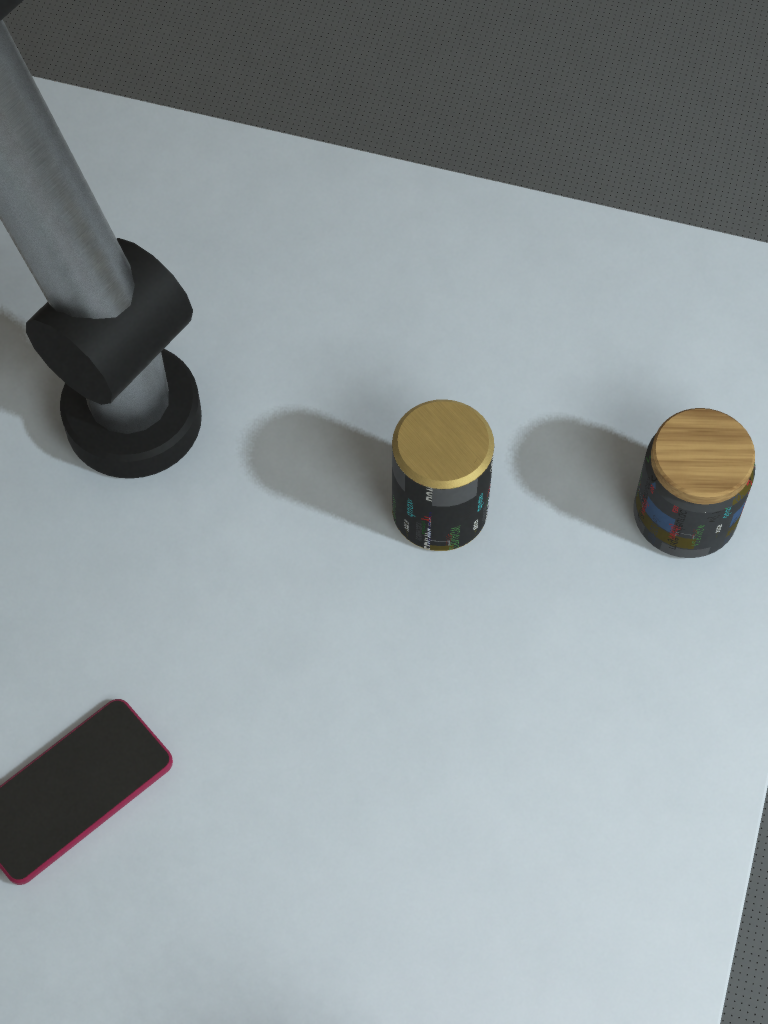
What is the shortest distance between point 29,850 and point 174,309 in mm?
397

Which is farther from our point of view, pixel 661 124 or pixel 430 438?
pixel 661 124

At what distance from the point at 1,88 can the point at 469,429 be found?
40.8 cm

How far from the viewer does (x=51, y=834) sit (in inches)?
52.20

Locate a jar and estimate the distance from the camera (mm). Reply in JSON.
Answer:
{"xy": [694, 483], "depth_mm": 1347}

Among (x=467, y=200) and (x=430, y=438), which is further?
(x=467, y=200)

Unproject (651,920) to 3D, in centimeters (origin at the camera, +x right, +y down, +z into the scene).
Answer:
(18.6, 28.4, 130.5)

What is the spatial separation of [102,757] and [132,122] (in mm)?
583

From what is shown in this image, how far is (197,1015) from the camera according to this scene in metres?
1.276

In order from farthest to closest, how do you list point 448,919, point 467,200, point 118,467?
point 467,200
point 118,467
point 448,919

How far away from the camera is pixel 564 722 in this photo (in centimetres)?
137.2

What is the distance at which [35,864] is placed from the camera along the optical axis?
131.6 cm

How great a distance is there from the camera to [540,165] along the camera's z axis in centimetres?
260.9

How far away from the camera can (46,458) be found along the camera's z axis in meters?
1.474

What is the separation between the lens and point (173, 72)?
105.77 inches

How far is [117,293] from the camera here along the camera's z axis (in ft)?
4.307

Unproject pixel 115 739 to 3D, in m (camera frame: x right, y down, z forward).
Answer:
(-0.194, 0.165, 1.358)

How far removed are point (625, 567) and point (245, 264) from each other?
1.341 ft
